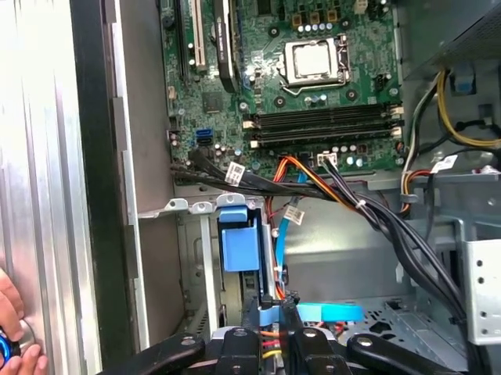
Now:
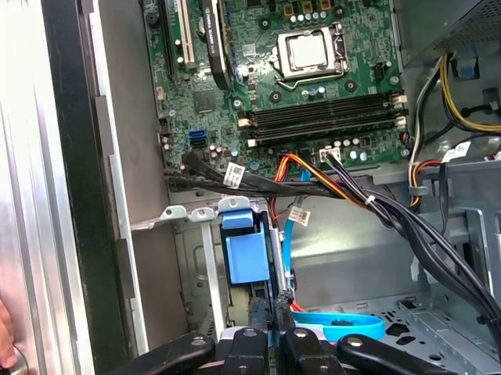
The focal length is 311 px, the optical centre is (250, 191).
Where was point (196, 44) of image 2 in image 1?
[208, 48]
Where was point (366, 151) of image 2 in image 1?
[362, 158]
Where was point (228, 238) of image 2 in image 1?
[223, 230]
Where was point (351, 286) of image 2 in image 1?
[340, 284]
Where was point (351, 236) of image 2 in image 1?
[344, 237]
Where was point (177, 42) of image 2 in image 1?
[190, 45]
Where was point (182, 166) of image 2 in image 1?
[188, 162]
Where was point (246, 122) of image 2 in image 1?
[251, 124]
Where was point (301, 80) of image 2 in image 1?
[305, 87]
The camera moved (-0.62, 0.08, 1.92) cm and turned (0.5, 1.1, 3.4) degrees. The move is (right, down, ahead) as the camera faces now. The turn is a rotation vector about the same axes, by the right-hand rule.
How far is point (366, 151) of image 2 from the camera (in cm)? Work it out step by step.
In image 1: (362, 158)
Lens distortion: small
Corrected for the turn = (362, 158) rotated by (-0.5, -1.1, -3.4) degrees = (353, 155)
Disparity in x = 353 - 366 = -13 px
Pixels from centre = 353 - 250 = 103 px
Depth = (focal length × move right - pixels from centre × move ahead) / disparity = (311 × (-0.62) - 103 × 1.92) / (-13) = (-192.82 - 197.76) / (-13) = -390.58 / (-13) = 30.0 cm
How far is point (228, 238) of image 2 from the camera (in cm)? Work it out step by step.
In image 1: (223, 230)
Lens distortion: small
Corrected for the turn = (223, 230) rotated by (-0.5, -1.1, -3.4) degrees = (219, 235)
Disparity in x = 219 - 228 = -9 px, too small to triangulate
Depth by eye ≈ 17.2 cm
